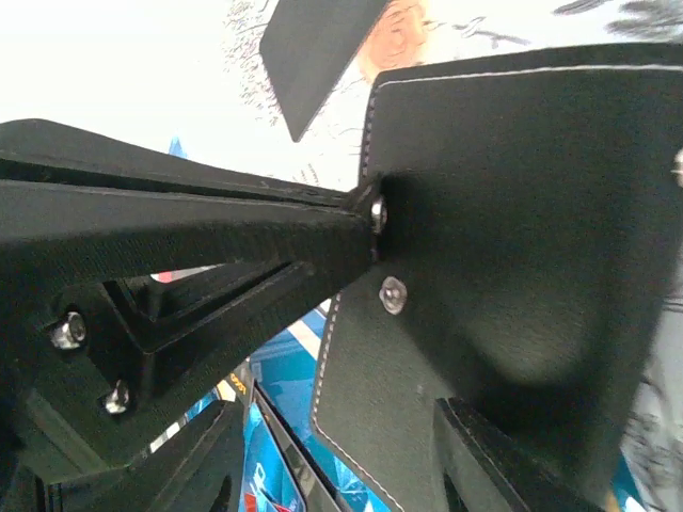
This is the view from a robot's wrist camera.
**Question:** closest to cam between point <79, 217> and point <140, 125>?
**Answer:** point <79, 217>

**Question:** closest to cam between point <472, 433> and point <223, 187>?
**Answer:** point <472, 433>

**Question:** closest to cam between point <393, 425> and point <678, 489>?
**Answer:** point <678, 489>

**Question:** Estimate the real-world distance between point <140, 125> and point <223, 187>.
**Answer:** 30.9 cm

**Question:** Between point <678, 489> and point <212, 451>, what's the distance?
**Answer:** 8.1 cm

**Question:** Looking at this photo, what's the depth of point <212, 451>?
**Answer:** 7.5 cm

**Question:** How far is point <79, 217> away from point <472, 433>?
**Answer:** 7.5 cm

